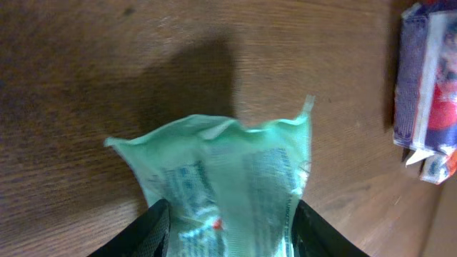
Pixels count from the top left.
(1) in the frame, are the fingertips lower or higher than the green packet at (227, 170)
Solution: lower
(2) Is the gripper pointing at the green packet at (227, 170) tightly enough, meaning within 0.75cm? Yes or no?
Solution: no
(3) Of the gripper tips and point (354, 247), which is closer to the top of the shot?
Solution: the gripper tips
